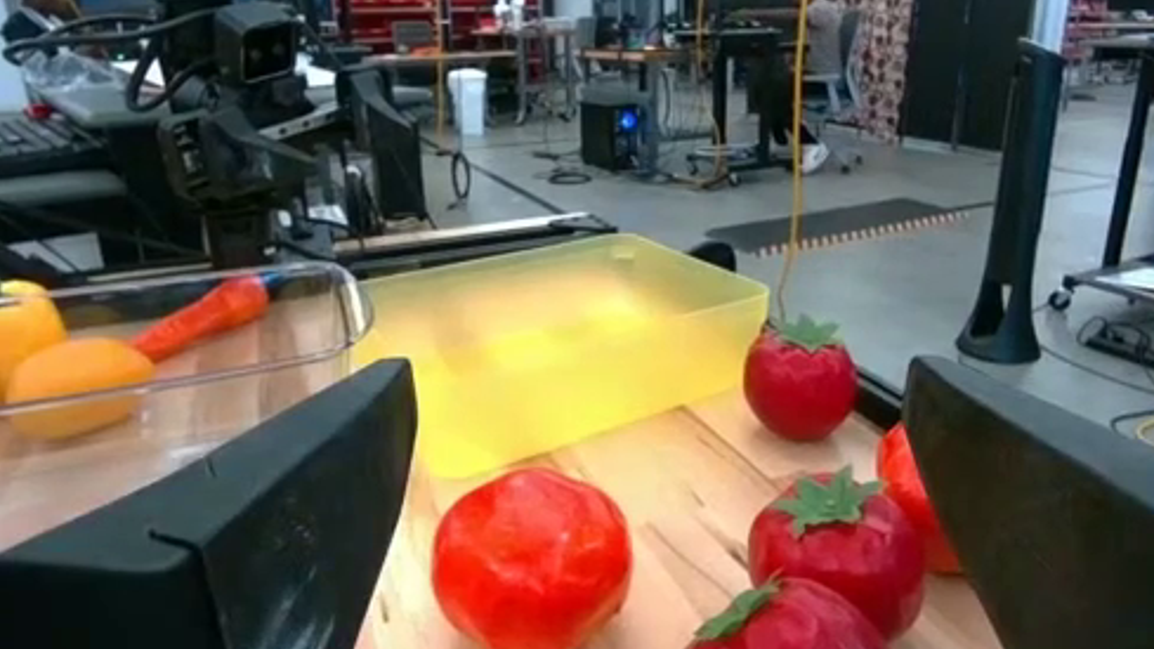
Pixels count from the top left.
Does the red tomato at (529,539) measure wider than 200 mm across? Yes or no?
no
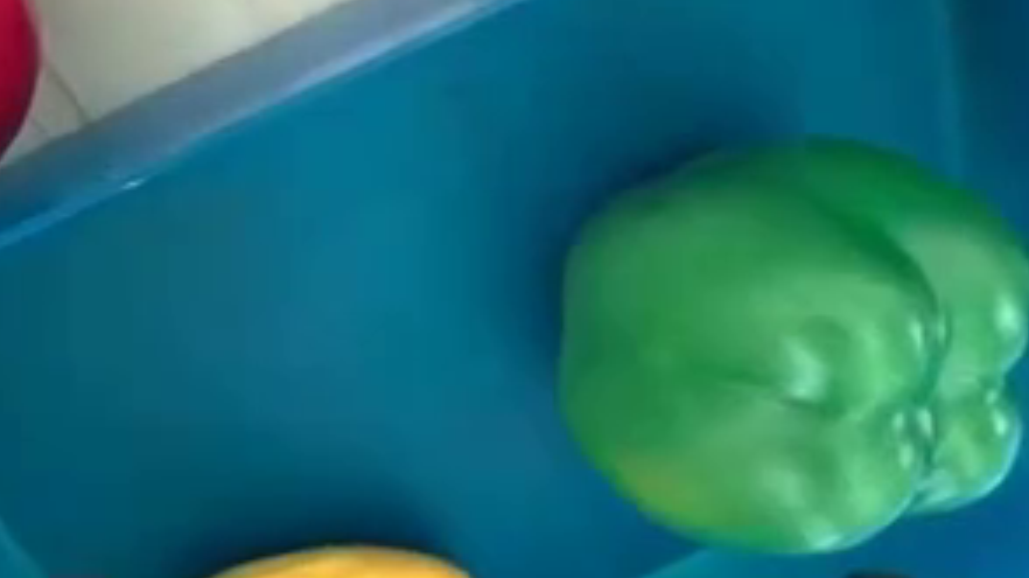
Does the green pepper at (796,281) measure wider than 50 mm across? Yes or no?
yes
